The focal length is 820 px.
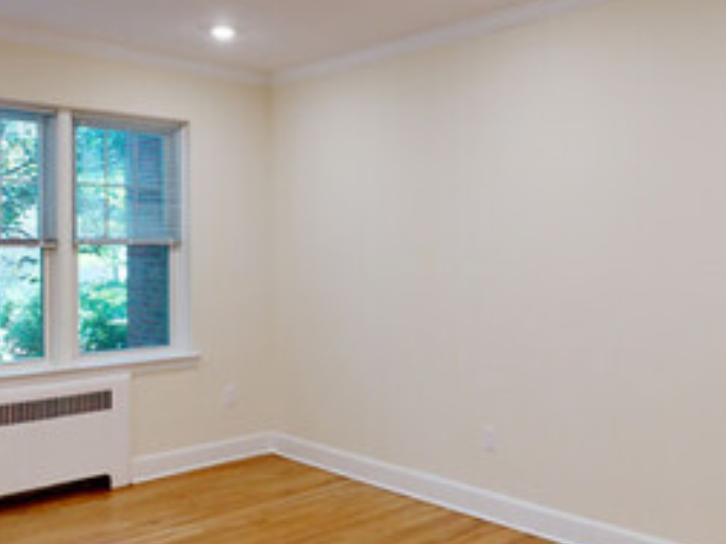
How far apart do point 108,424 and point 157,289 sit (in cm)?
91

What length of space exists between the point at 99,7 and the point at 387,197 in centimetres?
175

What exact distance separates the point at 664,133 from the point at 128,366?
3.19 meters

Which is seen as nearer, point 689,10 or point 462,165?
point 689,10

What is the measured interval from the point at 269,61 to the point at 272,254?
1.24m

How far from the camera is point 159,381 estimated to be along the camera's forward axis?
498 centimetres

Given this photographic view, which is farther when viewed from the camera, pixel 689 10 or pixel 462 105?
pixel 462 105

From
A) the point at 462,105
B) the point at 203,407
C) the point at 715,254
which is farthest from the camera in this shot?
the point at 203,407

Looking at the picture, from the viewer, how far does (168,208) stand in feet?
17.0

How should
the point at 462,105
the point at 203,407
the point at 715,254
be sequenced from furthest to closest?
the point at 203,407
the point at 462,105
the point at 715,254

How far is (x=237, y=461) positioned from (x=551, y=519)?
226 cm

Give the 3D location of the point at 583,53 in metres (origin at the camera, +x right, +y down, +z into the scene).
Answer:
(1.01, -0.99, 3.73)

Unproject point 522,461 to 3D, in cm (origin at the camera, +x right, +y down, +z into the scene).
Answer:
(81, 96, 398)

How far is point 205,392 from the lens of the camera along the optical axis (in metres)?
5.20

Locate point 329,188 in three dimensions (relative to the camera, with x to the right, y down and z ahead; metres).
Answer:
(-0.19, -0.50, 5.12)

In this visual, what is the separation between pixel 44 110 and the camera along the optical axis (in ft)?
15.3

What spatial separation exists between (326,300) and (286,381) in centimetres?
70

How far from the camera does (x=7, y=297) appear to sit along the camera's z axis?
15.0 ft

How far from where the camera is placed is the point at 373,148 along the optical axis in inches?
190

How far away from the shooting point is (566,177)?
379 centimetres

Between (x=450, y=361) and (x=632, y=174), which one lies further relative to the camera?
(x=450, y=361)

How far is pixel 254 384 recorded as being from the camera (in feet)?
17.9

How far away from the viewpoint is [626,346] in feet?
11.6
